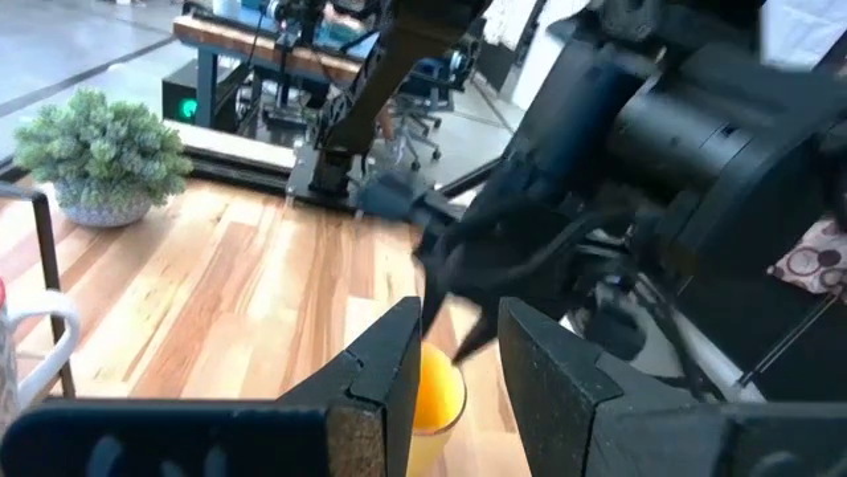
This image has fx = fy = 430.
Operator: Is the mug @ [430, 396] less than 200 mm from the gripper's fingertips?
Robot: no
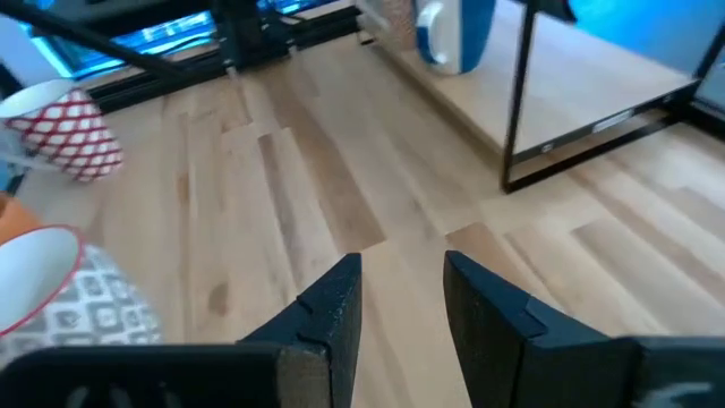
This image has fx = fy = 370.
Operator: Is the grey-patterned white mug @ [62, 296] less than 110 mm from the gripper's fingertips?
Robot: no
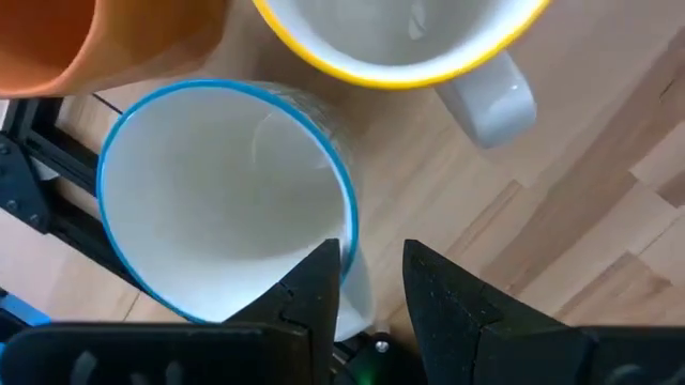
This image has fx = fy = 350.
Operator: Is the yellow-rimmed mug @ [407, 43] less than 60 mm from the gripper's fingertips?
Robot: no
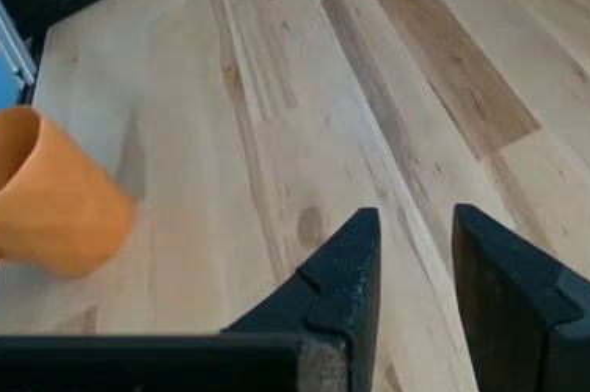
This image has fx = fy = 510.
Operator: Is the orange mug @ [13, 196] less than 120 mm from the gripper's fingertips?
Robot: no
